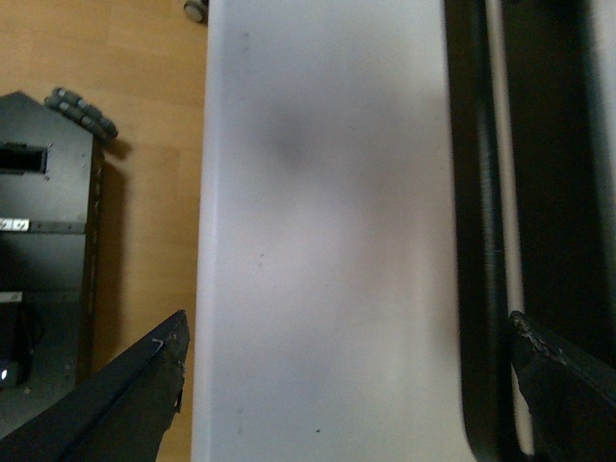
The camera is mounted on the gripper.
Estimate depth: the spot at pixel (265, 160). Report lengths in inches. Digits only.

9.9

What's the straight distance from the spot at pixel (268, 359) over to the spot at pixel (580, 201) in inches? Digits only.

7.3

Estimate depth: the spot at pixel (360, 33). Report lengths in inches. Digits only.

11.4

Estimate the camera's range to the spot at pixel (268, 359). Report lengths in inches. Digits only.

9.2

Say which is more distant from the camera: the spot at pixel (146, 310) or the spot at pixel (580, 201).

spot at pixel (146, 310)

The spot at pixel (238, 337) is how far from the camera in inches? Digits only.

9.1

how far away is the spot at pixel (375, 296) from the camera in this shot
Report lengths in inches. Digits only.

10.3

